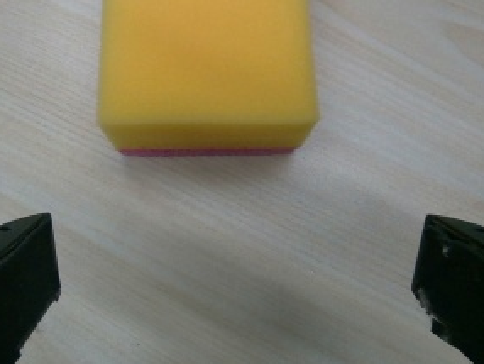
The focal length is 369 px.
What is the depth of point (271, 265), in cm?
13.5
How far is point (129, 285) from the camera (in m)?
0.14
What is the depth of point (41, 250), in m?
0.08
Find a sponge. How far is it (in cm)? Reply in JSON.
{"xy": [207, 72], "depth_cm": 11.2}
